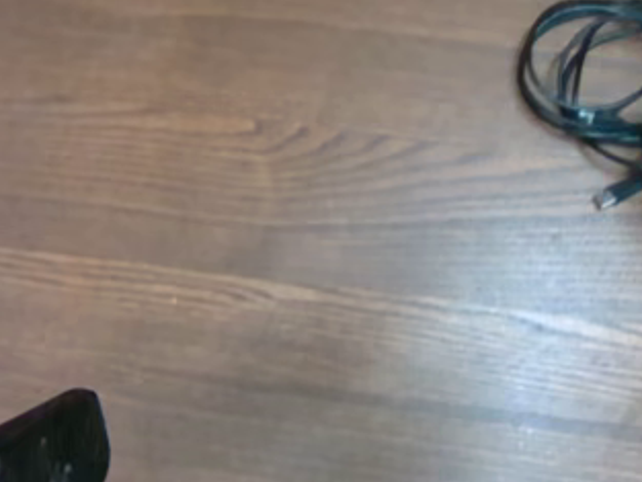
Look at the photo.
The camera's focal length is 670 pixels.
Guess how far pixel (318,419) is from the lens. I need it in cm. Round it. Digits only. 49
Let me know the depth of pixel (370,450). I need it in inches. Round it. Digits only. 19
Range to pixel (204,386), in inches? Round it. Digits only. 20
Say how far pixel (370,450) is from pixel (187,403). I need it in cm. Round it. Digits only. 13
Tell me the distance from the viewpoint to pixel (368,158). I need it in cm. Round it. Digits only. 52
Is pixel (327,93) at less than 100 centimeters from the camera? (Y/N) Y.
